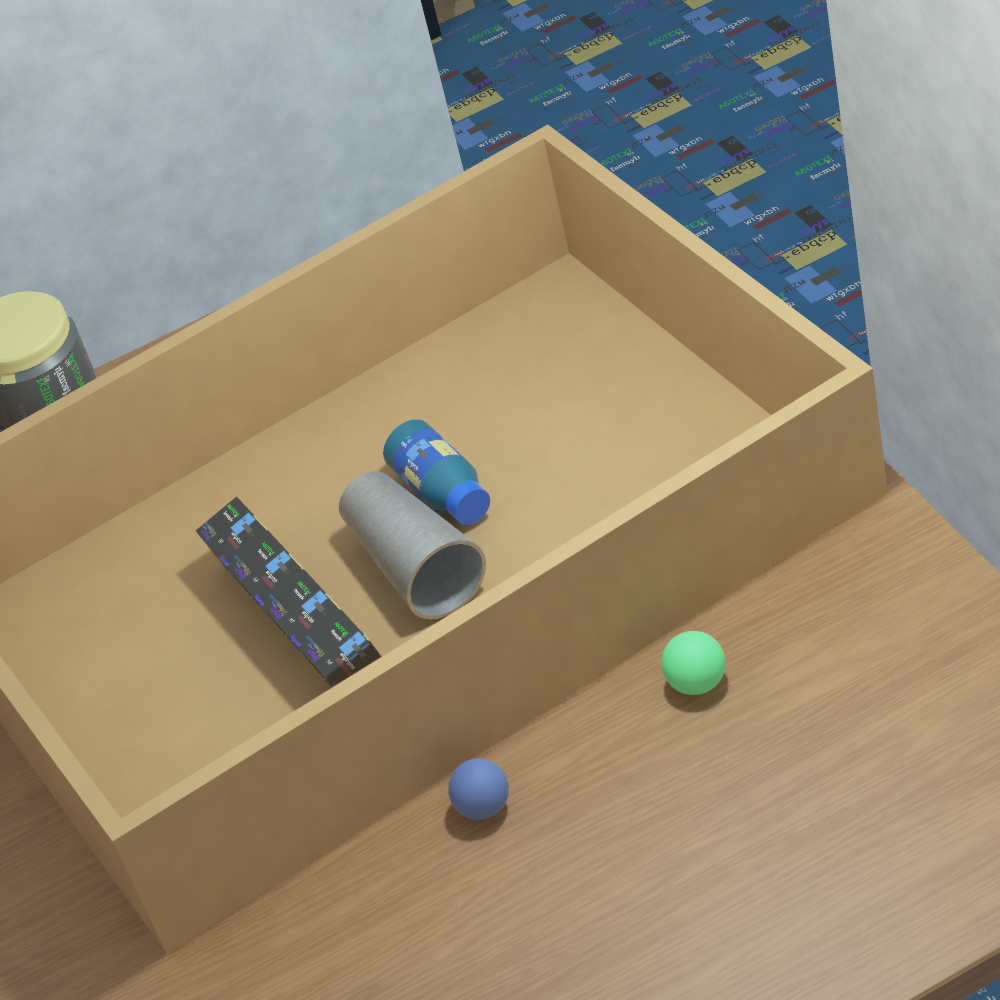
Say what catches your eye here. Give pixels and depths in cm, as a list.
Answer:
- box (287, 594): 179.3 cm
- cup (413, 545): 178.7 cm

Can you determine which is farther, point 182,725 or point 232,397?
point 232,397

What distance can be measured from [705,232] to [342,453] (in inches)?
46.44

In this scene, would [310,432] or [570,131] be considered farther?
[570,131]

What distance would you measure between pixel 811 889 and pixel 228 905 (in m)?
0.378

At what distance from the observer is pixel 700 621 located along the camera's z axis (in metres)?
1.774

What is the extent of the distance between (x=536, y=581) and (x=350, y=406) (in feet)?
1.249

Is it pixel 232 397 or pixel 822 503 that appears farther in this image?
pixel 232 397

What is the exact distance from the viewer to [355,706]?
1634mm

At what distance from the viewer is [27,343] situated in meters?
1.894

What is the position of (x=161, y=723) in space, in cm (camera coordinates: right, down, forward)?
(-23.8, 15.7, 179.9)

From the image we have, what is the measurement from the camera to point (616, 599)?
172.2 centimetres

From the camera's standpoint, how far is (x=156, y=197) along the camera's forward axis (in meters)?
2.407

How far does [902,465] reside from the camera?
2602 millimetres

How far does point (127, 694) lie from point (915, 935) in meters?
0.596

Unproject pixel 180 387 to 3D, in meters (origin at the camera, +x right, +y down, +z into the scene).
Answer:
(-0.240, -0.085, 1.929)

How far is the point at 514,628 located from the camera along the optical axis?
66.13 inches

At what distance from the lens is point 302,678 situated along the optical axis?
180.3cm
